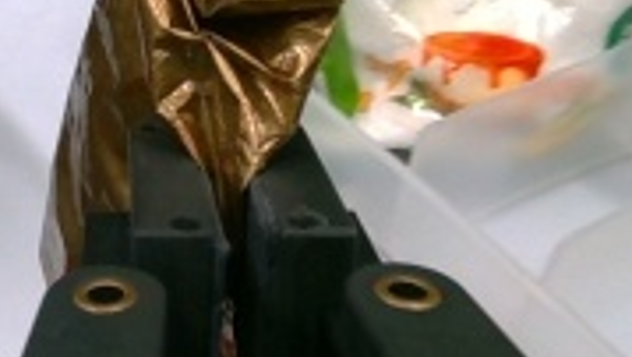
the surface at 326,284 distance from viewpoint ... 8.1 centimetres
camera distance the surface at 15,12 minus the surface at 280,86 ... 29.6 centimetres
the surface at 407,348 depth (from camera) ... 6.8 centimetres
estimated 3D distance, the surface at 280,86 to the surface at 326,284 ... 2.8 centimetres
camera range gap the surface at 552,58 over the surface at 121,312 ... 21.9 centimetres
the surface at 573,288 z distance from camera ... 24.9 centimetres
